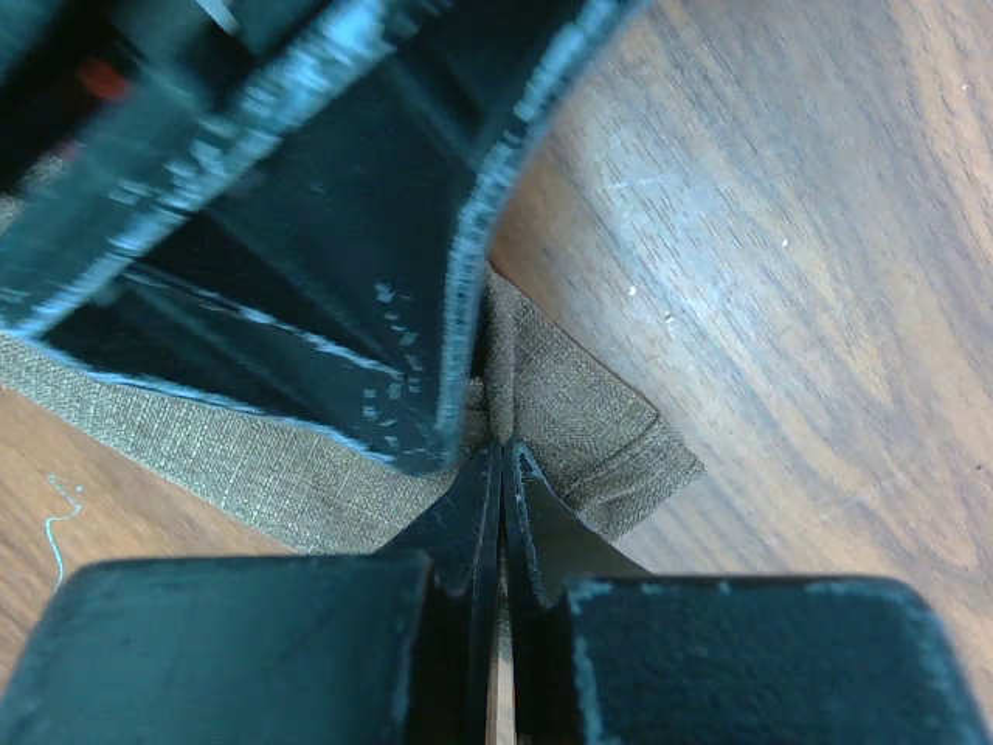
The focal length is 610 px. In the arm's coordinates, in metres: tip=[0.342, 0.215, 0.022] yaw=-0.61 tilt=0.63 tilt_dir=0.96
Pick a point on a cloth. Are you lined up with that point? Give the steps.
Cloth: pixel (612, 457)
Going straight down, the gripper lands at: (503, 438)
Offset right in the picture ≈ 0.028 m
Offset up in the picture ≈ -0.001 m
Picture right, in the arm's axes = (cos(yaw), sin(yaw)) = (cos(-0.61), sin(-0.61)) = (0.820, -0.573)
Picture up, in the arm's axes = (-sin(yaw), cos(yaw)) = (0.573, 0.820)
Move = offset right × picture right + offset up × picture up = 0.028 × (0.820, -0.573) + (-0.001) × (0.573, 0.820) = (0.022, -0.017) m
Goal = tip + move = (0.342, 0.215) + (0.022, -0.017) = (0.364, 0.198) m
Distance to move = √(0.022² + (-0.017)²) = 0.028 m
Lined up (within 0.02 m)? 0.028 ≥ 0.02, so no
